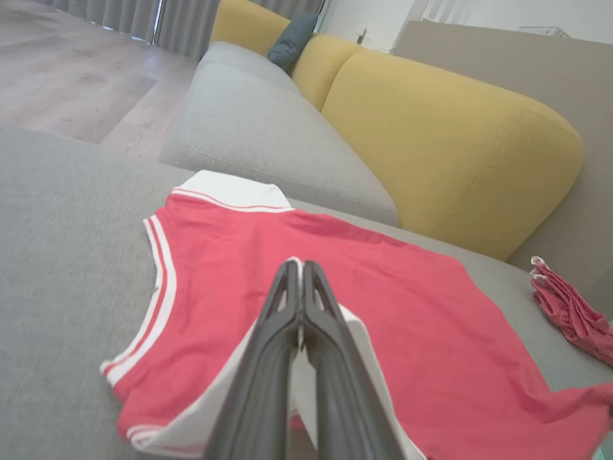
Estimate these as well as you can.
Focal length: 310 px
Prompt: the depth at the red T-shirt near (401, 307) (inches)? Roughly is fine.
Response: 13

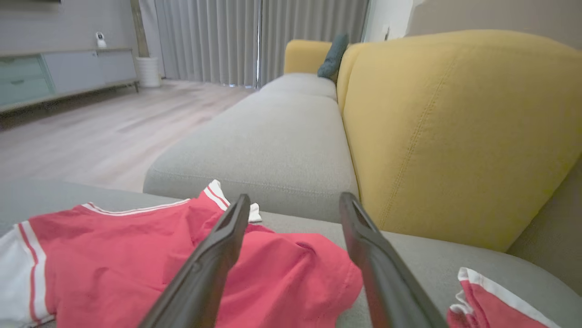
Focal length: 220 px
Prompt: the depth at the red cloth near (282, 278) (inches)? Roughly is fine.
Response: 9

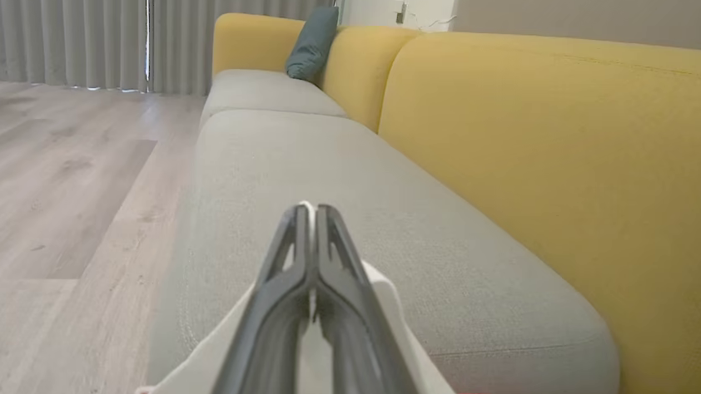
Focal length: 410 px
Prompt: the depth at the pillow near (314, 41) (inches)? Roughly is fine.
Response: 83

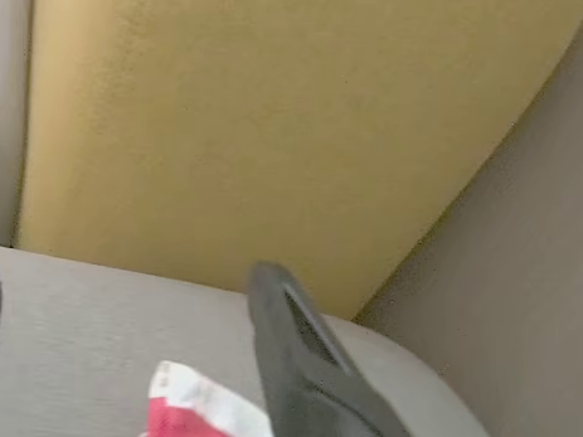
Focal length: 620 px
Prompt: the depth at the spot at pixel (220, 300) (inches)? Roughly is fine.
Response: 16

